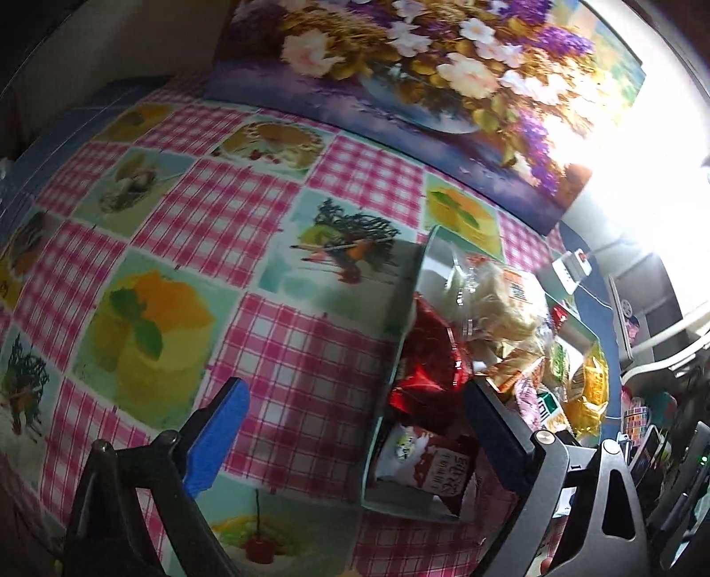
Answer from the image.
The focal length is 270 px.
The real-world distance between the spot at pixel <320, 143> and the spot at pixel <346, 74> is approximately 0.107 meters.
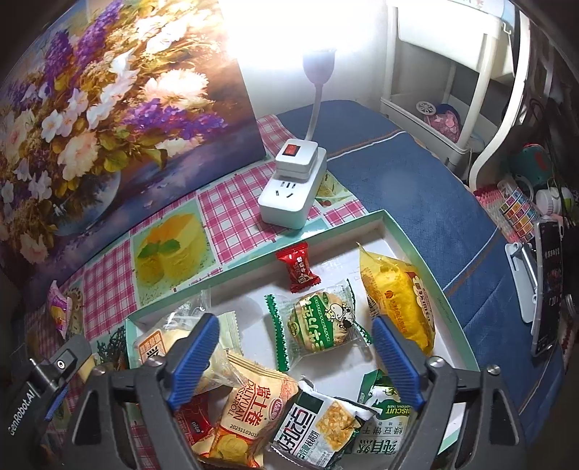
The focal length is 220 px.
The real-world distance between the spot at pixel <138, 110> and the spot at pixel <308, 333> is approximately 0.310 meters.
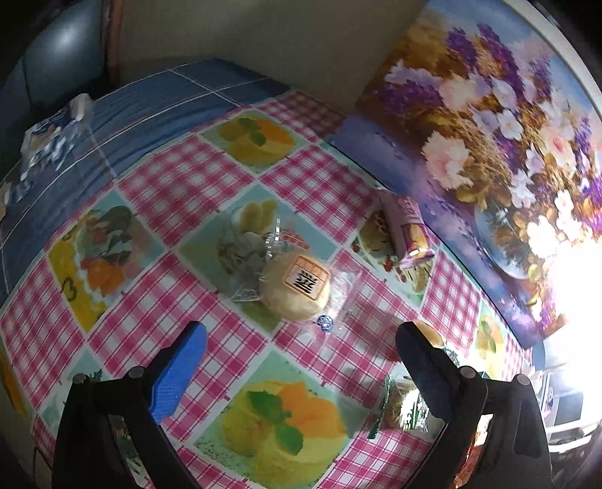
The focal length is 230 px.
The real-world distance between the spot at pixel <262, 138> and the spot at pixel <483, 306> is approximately 0.439 meters.
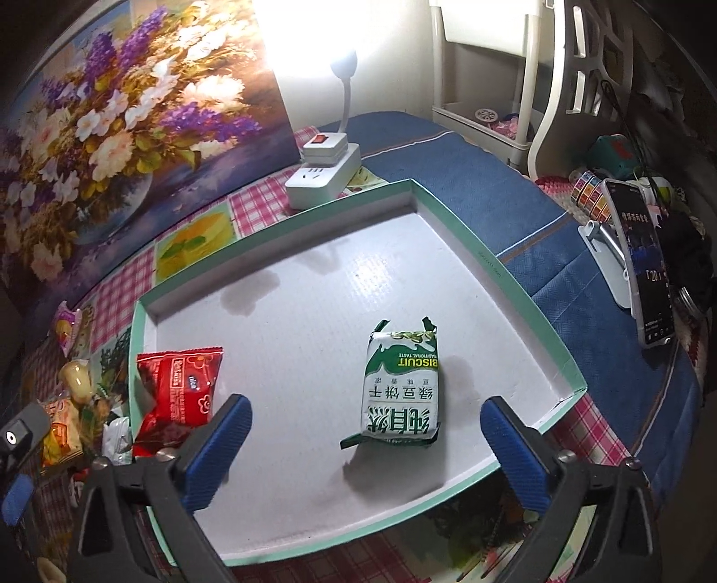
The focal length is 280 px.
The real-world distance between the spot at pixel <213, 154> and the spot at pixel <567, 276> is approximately 0.429 meters.
